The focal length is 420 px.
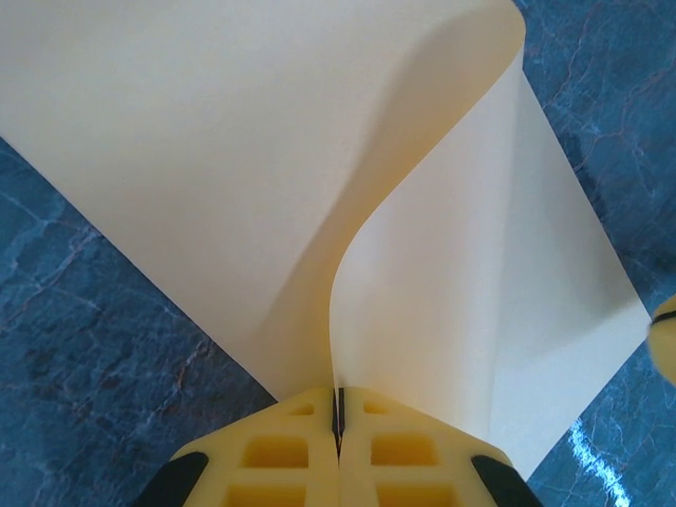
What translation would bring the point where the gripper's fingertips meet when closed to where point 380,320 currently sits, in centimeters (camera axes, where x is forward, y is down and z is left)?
(0.2, -1.9, -1.0)

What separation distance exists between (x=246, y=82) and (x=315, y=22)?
19 millimetres

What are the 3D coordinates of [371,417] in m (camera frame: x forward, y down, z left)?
(0.075, 0.030, -0.007)

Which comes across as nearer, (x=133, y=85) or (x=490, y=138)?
(x=133, y=85)

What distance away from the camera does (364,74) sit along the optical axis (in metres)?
0.087

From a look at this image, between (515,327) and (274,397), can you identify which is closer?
(274,397)

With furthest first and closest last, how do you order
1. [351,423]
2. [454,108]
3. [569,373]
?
[569,373] > [454,108] > [351,423]

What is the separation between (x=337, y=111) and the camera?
0.283ft

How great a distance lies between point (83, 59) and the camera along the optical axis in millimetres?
70

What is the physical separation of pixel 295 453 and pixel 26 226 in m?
0.060

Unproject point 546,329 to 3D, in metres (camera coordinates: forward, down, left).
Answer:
(0.115, 0.021, -0.060)

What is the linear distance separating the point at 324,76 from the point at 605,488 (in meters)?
0.152

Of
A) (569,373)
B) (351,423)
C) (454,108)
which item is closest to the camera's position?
(351,423)

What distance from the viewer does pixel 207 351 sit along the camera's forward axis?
84 millimetres

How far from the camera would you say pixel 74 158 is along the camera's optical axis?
0.234 feet

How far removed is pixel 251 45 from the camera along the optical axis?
0.258ft

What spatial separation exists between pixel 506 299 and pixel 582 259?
2.8cm

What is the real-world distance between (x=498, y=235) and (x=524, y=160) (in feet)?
0.066

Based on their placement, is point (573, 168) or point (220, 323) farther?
point (573, 168)

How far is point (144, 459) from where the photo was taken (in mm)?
82

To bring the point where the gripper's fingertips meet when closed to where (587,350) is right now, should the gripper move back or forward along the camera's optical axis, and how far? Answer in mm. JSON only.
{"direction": "forward", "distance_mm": 29}

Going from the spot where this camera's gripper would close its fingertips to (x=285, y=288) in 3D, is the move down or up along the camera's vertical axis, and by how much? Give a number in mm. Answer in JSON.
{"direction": "up", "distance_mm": 27}

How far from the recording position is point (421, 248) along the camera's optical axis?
97 millimetres

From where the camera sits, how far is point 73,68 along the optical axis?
0.228 ft

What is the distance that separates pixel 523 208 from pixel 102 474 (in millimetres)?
112

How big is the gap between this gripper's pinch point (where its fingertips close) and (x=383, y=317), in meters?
0.023

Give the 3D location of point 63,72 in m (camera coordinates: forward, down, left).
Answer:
(0.069, -0.031, 0.045)
